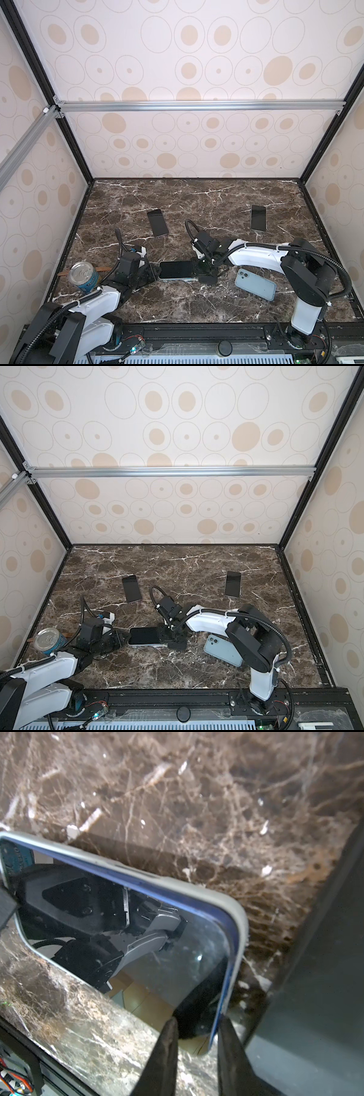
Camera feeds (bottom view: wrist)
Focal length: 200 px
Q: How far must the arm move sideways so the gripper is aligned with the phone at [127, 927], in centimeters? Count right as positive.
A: -3.1
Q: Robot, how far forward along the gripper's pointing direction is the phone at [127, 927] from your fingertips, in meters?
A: 0.019
